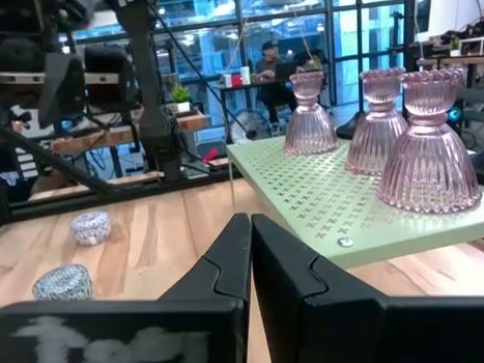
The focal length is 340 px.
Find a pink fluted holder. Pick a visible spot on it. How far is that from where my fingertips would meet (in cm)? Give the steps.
Where the fingertips would meet: at (256, 232), depth ≈ 10.9 cm
Pink fluted holder: at (429, 177), depth ≈ 23.0 cm
Forward = object depth - fingertip depth = 23.0 - 10.9 = 12.1 cm
Right of the fingertips ≈ 13.2 cm
Down from the fingertips ≈ -1.7 cm
Distance = √(forward² + right² + down²) = √(12.1² + 13.2² + (-1.7)²) = 18.0 cm
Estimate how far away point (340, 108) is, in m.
5.097
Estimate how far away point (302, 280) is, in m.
0.065
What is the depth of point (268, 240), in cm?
8.5
